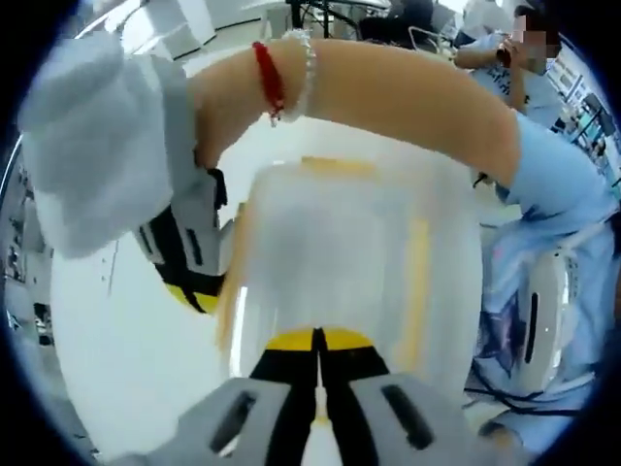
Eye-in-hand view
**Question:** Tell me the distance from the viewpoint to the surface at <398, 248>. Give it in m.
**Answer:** Roughly 0.206 metres from the viewpoint.

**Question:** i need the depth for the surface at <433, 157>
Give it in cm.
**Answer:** 23.8 centimetres from the camera.

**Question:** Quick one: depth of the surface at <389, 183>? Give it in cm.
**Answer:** Maybe 22.8 centimetres.

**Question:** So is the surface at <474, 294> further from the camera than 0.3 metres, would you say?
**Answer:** No

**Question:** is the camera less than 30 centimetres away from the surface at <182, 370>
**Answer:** Yes

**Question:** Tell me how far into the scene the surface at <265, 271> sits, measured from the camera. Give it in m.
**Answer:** I'd estimate 0.205 metres.

